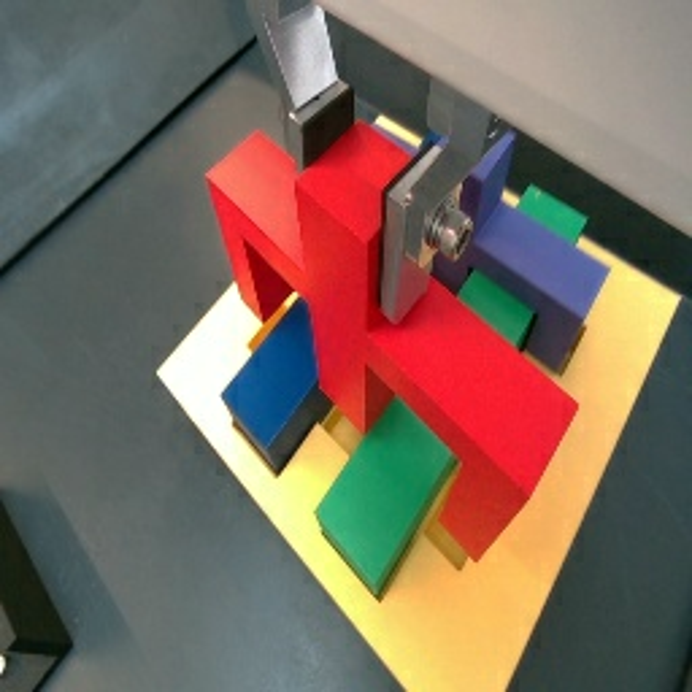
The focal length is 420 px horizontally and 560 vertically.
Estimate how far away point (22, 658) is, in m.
0.239
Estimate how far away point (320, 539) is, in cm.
21.7
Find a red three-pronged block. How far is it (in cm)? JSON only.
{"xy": [314, 231], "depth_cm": 14.2}
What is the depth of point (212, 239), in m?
0.381
